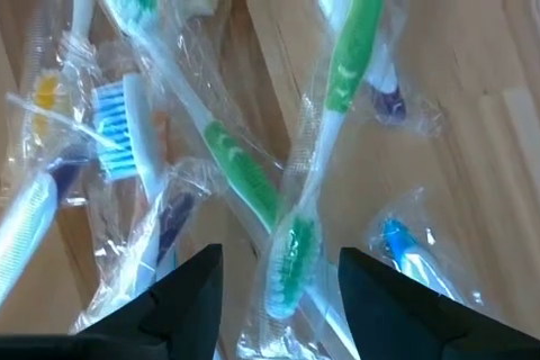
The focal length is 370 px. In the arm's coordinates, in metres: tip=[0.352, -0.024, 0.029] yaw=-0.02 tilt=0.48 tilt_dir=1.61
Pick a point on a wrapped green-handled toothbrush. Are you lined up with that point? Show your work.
Wrapped green-handled toothbrush: pixel (299, 214)
Going straight down, the gripper lands at: (283, 268)
Offset right in the picture ~ 0.006 m
Offset up in the picture ~ 0.016 m
Picture right, in the arm's axes = (cos(yaw), sin(yaw)) = (cos(-0.02), sin(-0.02)) = (1.000, -0.020)
Picture up, in the arm's axes = (-sin(yaw), cos(yaw)) = (0.020, 1.000)
Move = offset right * picture right + offset up * picture up = 0.006 * (1.000, -0.020) + 0.016 * (0.020, 1.000) = (0.006, 0.016) m
Goal = tip + move = (0.352, -0.024) + (0.006, 0.016) = (0.358, -0.008) m
Distance to move = sqrt(0.006**2 + 0.016**2) = 0.017 m
Lined up (within 0.02 m)? 0.017 < 0.02, so yes
